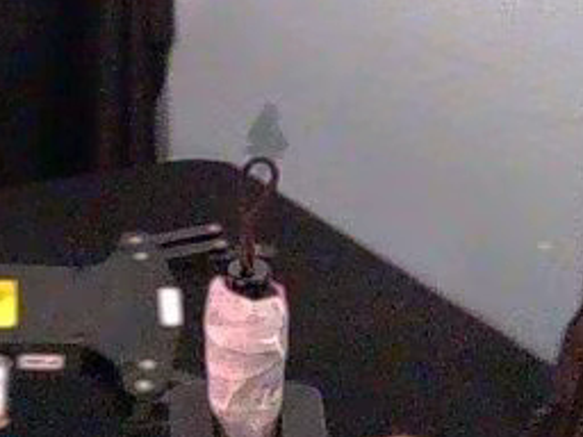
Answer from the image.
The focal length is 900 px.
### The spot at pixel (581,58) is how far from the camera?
It's about 0.565 m away.

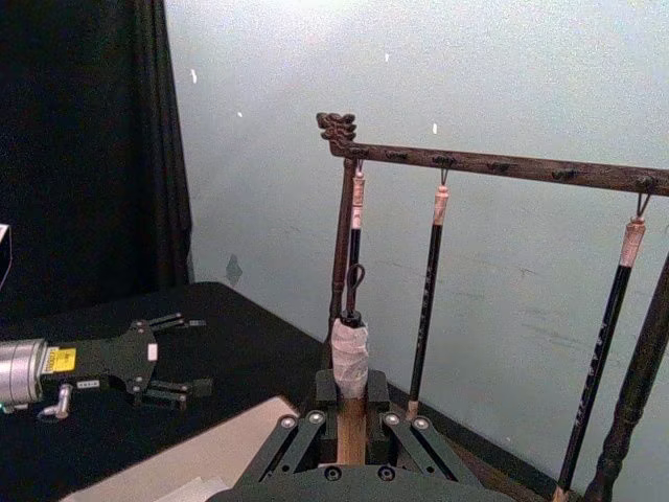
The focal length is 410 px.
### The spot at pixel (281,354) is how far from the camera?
It's about 0.662 m away.

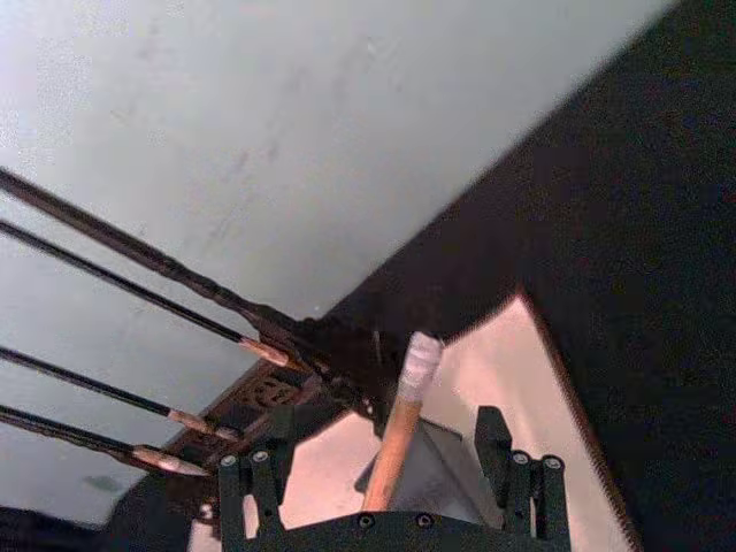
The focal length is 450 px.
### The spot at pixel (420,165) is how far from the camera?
It's about 0.421 m away.

